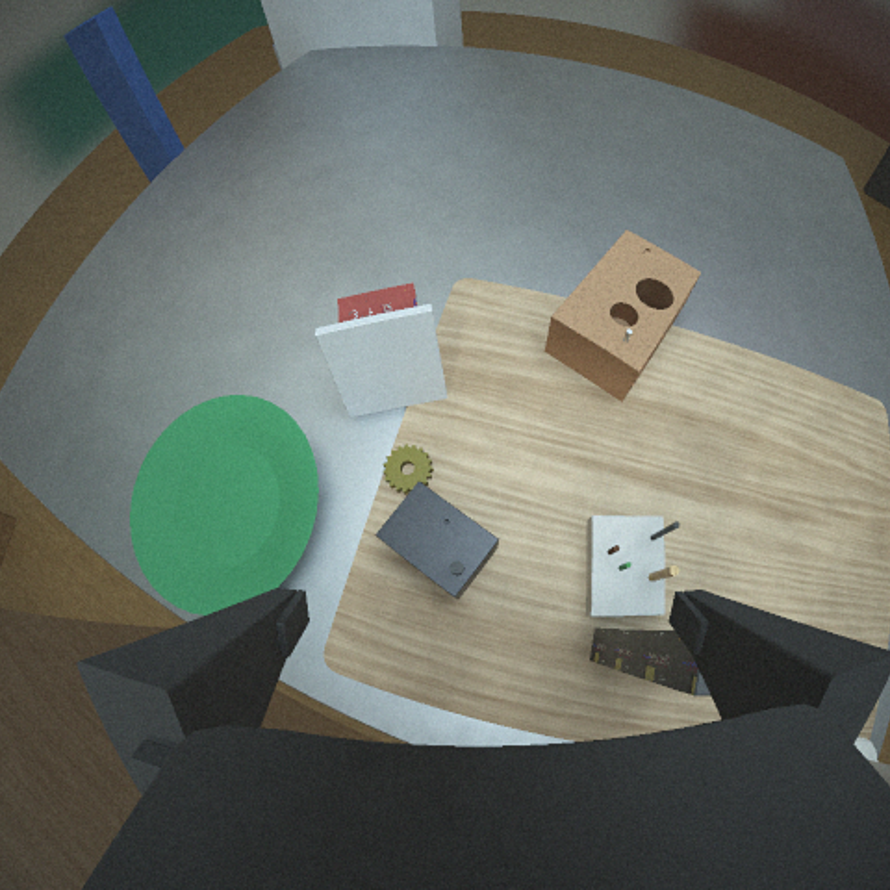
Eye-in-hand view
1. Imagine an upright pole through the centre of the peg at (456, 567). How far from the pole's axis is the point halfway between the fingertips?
~4 cm
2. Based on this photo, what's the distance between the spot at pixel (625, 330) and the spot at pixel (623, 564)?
~20 cm
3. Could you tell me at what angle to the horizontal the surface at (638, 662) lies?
~90 deg
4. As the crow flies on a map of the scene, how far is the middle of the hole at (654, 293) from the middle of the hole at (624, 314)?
~5 cm
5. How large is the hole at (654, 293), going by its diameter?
~4 cm
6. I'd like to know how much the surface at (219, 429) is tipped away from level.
~24 deg
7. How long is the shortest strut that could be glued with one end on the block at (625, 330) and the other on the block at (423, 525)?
~18 cm
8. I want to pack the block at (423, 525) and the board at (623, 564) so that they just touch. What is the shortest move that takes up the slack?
~8 cm
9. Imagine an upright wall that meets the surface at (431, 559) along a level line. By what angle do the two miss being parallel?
~90 deg
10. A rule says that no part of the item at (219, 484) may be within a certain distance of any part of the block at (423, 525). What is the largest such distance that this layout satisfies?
~6 cm
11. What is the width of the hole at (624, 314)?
~3 cm
